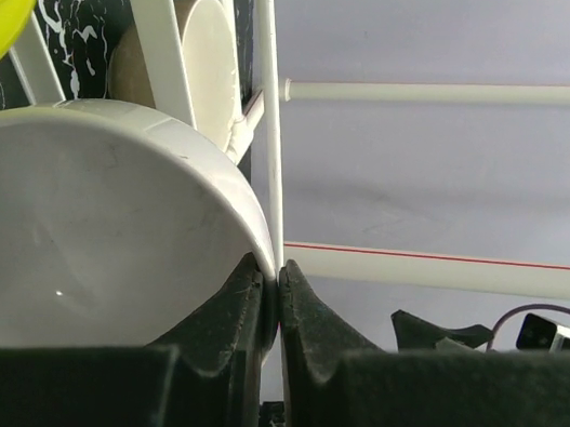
distance from camera to pixel column 156, row 187 ... 14.8 cm.
distance pixel column 328, row 230 to pixel column 170, row 47 ... 60.8 cm.
closest between pixel column 328, row 230 and pixel column 170, row 47 ... Pixel column 170, row 47.
farther of pixel column 519, row 226 and pixel column 180, row 77 ... Pixel column 519, row 226.
pixel column 480, row 64 distance from viewpoint ... 65.5 cm.
